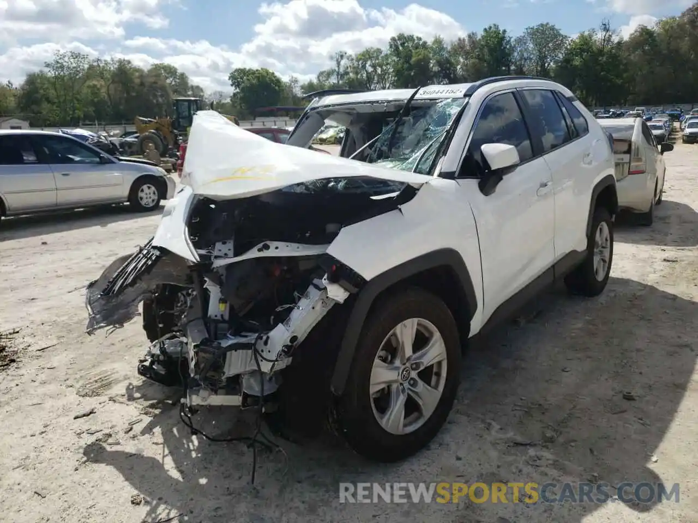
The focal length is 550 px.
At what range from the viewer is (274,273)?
2816mm

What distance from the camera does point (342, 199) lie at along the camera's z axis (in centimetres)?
319

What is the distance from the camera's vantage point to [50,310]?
210 inches

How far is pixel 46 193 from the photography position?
977 centimetres

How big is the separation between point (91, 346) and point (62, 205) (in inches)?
260

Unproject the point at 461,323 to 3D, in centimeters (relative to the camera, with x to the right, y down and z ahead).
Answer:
(65, 36, 320)

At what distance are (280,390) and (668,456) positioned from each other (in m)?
2.03

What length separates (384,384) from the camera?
2.74 meters

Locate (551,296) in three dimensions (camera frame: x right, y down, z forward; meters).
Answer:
(1.95, 0.33, 5.32)

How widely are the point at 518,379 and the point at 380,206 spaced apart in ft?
5.62

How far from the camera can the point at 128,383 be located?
3873 millimetres

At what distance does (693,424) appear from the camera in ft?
10.2

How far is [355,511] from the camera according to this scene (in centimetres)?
256

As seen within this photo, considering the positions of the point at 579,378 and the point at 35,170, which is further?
the point at 35,170

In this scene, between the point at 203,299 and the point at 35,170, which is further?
the point at 35,170

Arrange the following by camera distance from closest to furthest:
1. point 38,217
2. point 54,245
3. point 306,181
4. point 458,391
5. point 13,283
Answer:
1. point 306,181
2. point 458,391
3. point 13,283
4. point 54,245
5. point 38,217

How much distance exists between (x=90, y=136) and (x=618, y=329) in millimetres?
29375

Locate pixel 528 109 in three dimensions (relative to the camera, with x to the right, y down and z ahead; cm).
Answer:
(134, -114, 412)

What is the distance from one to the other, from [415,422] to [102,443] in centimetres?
181

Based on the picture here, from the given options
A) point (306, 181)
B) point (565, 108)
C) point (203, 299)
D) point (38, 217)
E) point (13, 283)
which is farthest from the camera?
point (38, 217)

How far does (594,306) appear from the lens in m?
5.03

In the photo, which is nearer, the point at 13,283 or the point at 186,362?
the point at 186,362

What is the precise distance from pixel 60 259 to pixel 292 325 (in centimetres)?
615
